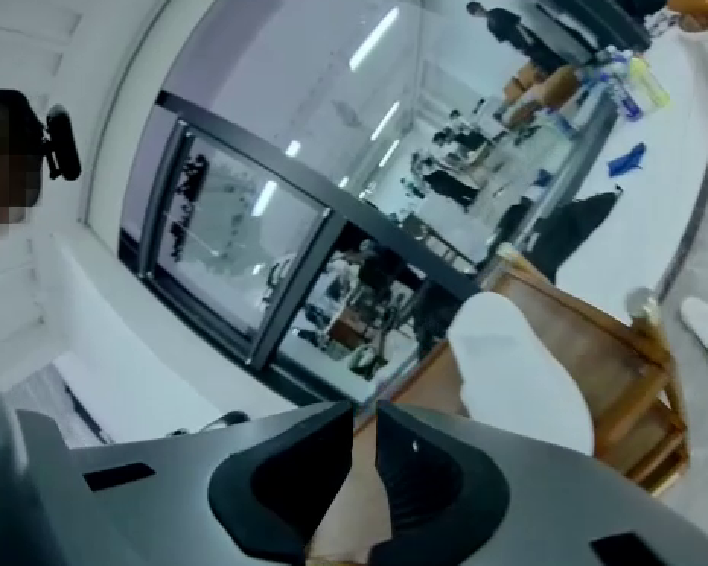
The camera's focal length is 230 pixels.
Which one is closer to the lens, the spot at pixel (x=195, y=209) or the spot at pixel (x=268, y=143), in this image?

the spot at pixel (x=268, y=143)

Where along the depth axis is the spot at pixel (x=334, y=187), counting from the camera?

0.722 meters

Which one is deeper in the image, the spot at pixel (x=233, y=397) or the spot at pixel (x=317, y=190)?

the spot at pixel (x=233, y=397)

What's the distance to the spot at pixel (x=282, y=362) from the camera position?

1.161 meters

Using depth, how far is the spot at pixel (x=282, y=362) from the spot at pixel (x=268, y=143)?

1.022 meters

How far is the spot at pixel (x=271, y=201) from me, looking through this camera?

0.829 meters

